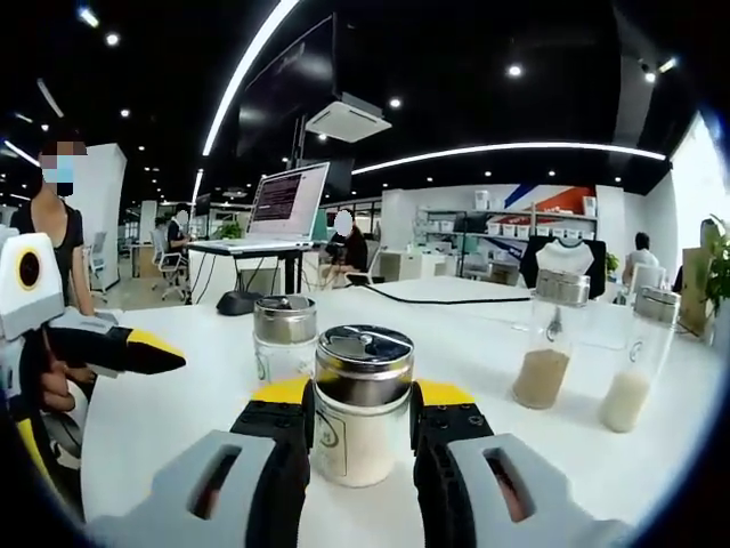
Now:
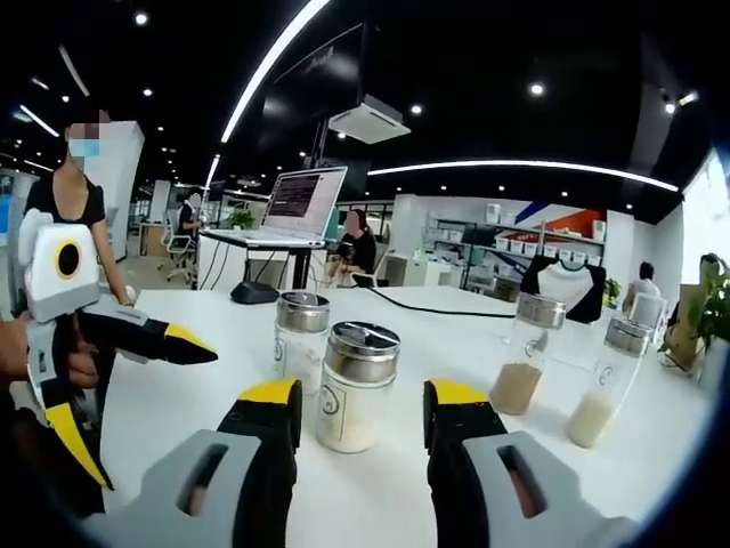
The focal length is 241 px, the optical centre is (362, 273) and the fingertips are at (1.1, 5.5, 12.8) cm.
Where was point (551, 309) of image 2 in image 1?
[575, 284]
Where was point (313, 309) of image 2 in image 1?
[295, 314]
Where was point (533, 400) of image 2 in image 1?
[562, 388]
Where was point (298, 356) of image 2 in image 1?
[285, 372]
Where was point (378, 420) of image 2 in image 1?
[390, 448]
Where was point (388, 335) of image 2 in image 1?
[394, 336]
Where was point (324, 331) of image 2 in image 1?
[312, 340]
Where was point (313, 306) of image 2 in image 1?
[295, 310]
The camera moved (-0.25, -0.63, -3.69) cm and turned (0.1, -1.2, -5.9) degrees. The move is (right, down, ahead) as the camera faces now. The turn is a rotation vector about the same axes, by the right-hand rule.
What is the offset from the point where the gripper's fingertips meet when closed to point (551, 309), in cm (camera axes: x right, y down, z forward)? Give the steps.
Same point in image 1: (575, 284)
Lens distortion: too large to triangulate
Estimated depth ≈ 16.7 cm
Right of the camera ≈ 17.1 cm
Down from the camera ≈ 3.3 cm
Offset = (right, down, depth) − fingertips = (17.1, 3.3, 16.7) − (1.1, 5.5, 12.8) = (16.0, -2.2, 3.9) cm
Between the fingers? no
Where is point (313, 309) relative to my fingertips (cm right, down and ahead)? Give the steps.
Same point in image 1: (295, 314)
Lens distortion: small
Corrected for the turn = (295, 314) rotated by (-0.1, 1.2, 5.9) degrees = (297, 307)
Shift in x = 297 − 313 = -16 px
Pixels from centre = 297 − 362 = -65 px
Depth = (focal length × move right − pixels from centre × move ahead) / shift = (241 × (-0.25) − (-65) × (-3.69)) / (-16) = (-60.25 − 239.85) / (-16) = -300.1 / (-16) = 18.8 cm
Right of the camera ≈ -4.0 cm
Down from the camera ≈ 2.9 cm
Offset = (right, down, depth) − fingertips = (-4.0, 2.9, 18.8) − (1.1, 5.5, 12.8) = (-5.1, -2.6, 6.0) cm
Between the fingers? no
